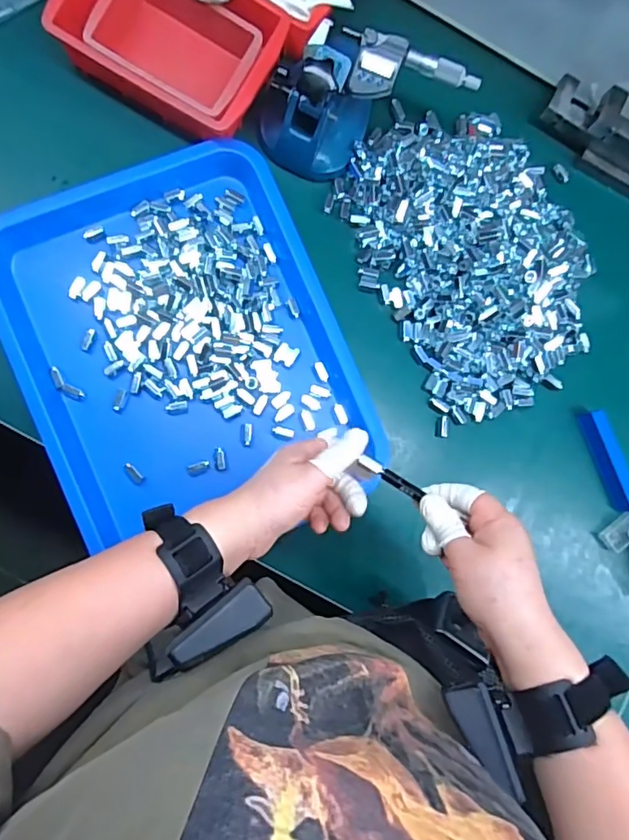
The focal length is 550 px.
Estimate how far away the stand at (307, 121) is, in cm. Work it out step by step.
Endpoints: (318, 47), (317, 182)
Physical size ≈ 13.1 cm
Size in pixels = √((318 - 317)² + (182 - 47)²) = 135 px
Distance from the camera = focal length × physical size / size in pixels = 550 × 13.1 / 135 = 53.4 cm
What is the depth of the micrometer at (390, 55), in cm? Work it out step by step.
Endpoints: (304, 51), (480, 86)
Physical size ≈ 16.8 cm
Size in pixels = √((480 - 304)² + (86 - 51)²) = 179 px
Distance from the camera = focal length × physical size / size in pixels = 550 × 16.8 / 179 = 51.6 cm
